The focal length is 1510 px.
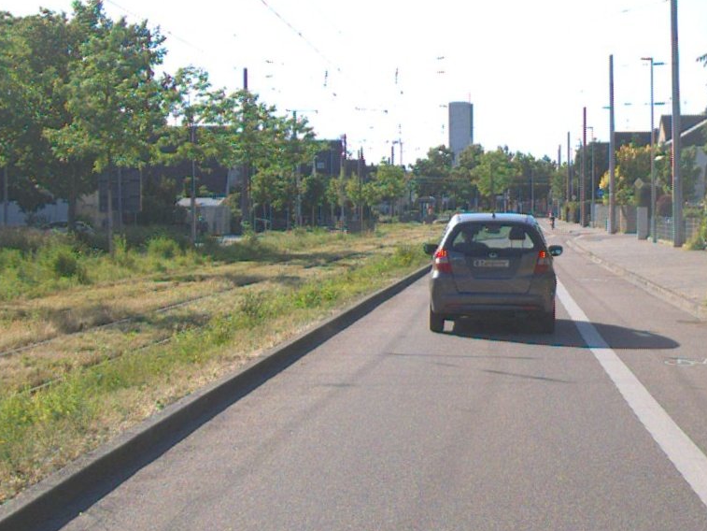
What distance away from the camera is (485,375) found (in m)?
14.0

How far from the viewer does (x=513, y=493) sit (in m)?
8.24

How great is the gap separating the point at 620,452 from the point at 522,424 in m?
1.44

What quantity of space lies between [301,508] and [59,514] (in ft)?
3.92

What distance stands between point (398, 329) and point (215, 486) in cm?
1095

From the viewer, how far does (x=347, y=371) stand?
14.3 meters

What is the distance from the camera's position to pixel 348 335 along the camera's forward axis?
18.5 metres

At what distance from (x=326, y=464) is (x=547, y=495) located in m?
1.57

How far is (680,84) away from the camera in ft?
208

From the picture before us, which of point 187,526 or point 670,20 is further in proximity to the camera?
point 670,20

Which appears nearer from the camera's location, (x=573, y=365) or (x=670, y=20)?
(x=573, y=365)

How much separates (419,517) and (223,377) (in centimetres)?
527

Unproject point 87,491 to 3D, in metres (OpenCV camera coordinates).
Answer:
(-1.40, 1.14, 8.25)

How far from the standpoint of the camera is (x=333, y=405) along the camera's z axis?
39.2 ft

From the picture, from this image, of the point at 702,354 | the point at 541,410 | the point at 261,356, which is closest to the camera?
the point at 541,410

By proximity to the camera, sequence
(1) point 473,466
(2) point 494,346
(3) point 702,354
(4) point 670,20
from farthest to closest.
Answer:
(4) point 670,20, (2) point 494,346, (3) point 702,354, (1) point 473,466

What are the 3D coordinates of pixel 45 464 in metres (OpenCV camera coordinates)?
(-1.66, 1.02, 8.45)

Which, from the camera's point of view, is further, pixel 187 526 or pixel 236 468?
pixel 236 468

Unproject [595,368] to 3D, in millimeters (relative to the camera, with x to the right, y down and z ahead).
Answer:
(2363, 966, 14635)

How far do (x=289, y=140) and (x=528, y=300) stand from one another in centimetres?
5798

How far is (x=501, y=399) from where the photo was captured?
12245mm

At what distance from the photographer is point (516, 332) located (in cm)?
1912

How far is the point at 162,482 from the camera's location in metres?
8.63
